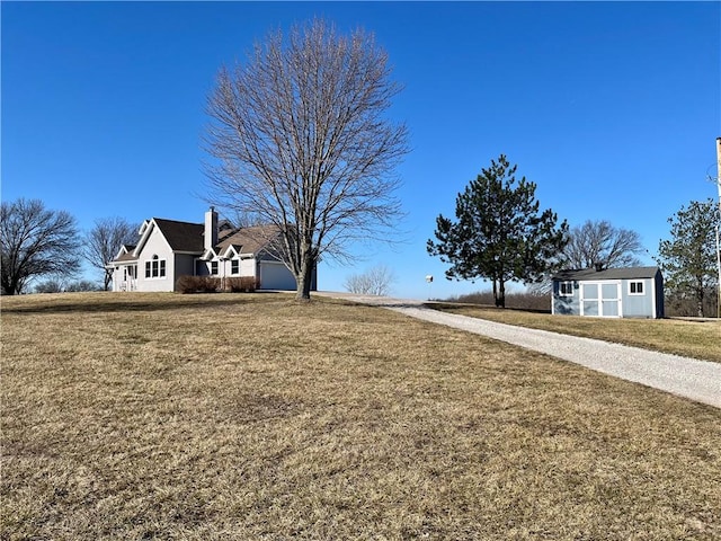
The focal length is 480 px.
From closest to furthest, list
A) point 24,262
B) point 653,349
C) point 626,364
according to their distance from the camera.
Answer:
point 626,364 → point 653,349 → point 24,262

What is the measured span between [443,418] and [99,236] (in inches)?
2296

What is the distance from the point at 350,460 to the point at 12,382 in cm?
471

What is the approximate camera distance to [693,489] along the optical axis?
11.3 feet

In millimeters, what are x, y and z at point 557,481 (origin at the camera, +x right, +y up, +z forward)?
(1450, -1558, 3549)

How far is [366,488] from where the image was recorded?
134 inches

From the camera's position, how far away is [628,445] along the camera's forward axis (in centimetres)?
428

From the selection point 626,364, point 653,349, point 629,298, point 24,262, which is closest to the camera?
point 626,364

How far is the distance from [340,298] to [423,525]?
20.5m

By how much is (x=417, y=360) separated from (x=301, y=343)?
89.3 inches

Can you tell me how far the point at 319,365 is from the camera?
6.98 metres

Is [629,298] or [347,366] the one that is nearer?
[347,366]

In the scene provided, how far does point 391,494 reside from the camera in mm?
3320

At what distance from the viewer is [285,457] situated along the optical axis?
392 centimetres

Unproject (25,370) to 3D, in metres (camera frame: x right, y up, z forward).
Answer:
(-4.52, -1.35, 6.49)

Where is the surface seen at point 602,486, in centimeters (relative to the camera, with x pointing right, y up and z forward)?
(175, -156, 348)

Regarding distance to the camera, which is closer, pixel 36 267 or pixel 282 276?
pixel 282 276

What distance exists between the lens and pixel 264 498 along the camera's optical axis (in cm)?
325

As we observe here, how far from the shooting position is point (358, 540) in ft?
9.07

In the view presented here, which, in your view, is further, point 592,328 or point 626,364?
point 592,328

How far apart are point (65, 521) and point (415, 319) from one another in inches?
450

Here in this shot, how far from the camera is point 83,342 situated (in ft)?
27.2

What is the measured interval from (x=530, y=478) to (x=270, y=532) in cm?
194
